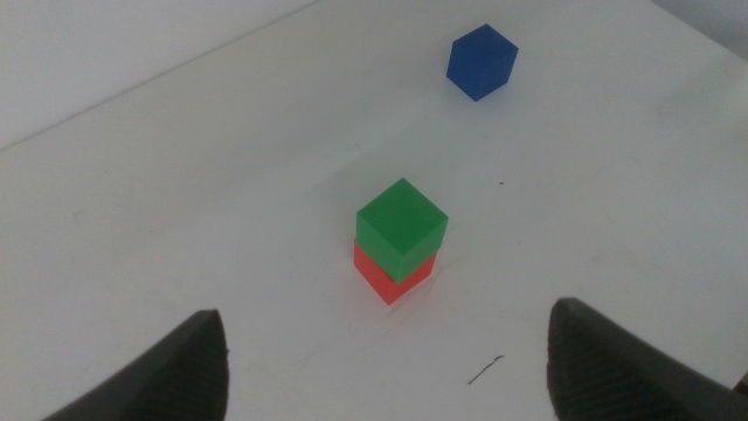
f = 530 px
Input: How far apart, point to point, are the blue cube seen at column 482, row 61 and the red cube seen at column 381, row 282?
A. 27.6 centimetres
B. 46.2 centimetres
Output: A
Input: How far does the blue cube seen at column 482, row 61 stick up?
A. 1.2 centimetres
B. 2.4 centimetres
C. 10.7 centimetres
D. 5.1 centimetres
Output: D
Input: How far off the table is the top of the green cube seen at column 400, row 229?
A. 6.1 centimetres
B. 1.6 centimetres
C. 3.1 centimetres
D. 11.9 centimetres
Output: D
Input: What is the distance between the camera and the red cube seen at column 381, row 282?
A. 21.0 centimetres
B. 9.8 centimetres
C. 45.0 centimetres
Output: C
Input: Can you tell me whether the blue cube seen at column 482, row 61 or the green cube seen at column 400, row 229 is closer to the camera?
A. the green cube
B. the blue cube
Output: A
